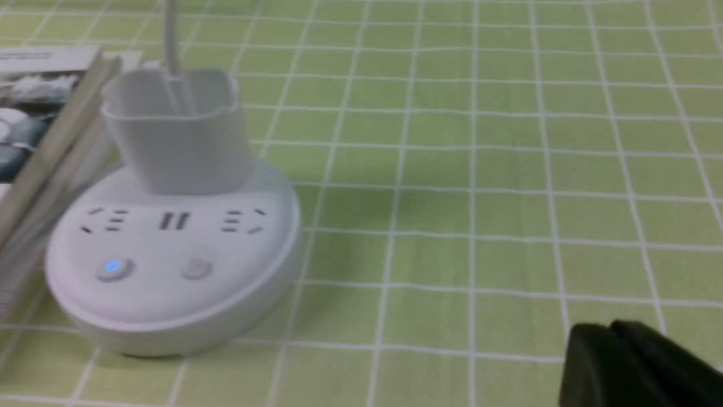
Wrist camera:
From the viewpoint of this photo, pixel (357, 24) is 54 cm away.
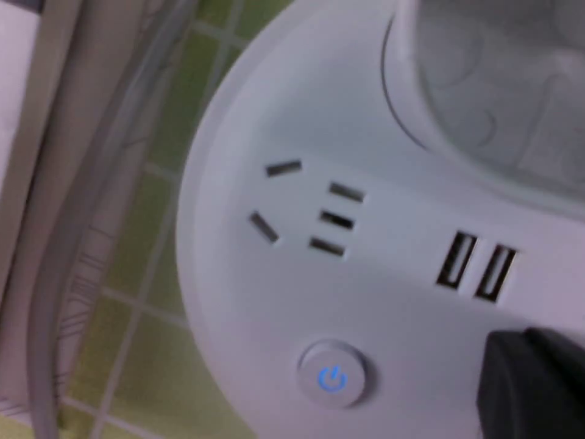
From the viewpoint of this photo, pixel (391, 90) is 11 cm away.
